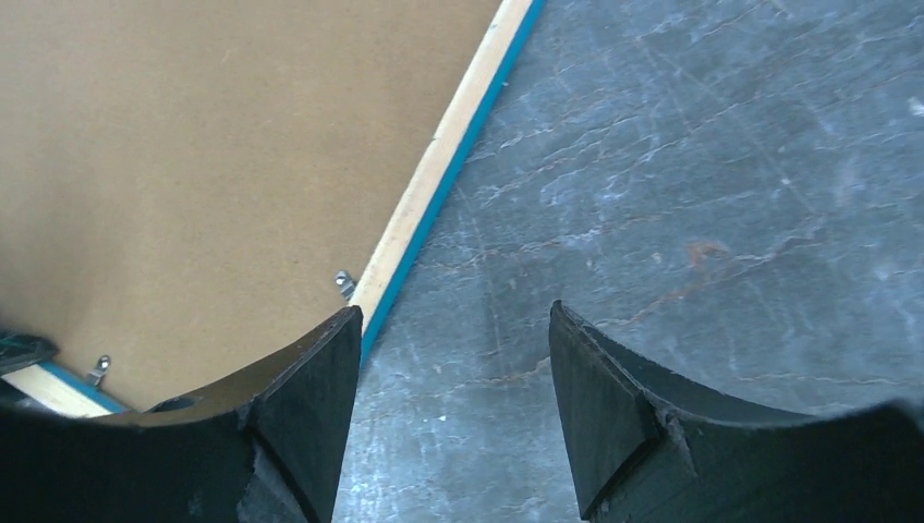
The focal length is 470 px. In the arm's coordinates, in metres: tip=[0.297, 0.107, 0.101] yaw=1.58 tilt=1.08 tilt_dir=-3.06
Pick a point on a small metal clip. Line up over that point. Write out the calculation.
Small metal clip: at (94, 378)
Where the gripper would land: (482, 330)
Gap right in the image: about -0.212 m
Gap up in the image: about -0.025 m
Image right, in the arm's axes = (cos(yaw), sin(yaw)) = (cos(1.58), sin(1.58)) = (-0.009, 1.000)
Image up, in the arm's axes = (-sin(yaw), cos(yaw)) = (-1.000, -0.009)
Move = gap right * image right + gap up * image up = -0.212 * (-0.009, 1.000) + (-0.025) * (-1.000, -0.009) = (0.027, -0.212) m
Target = tip + move = (0.297, 0.107) + (0.027, -0.212) = (0.324, -0.105) m
Distance to move = sqrt(0.027^2 + (-0.212)^2) = 0.214 m
Lined up already (within 0.02 m)? 0.214 >= 0.02, so no
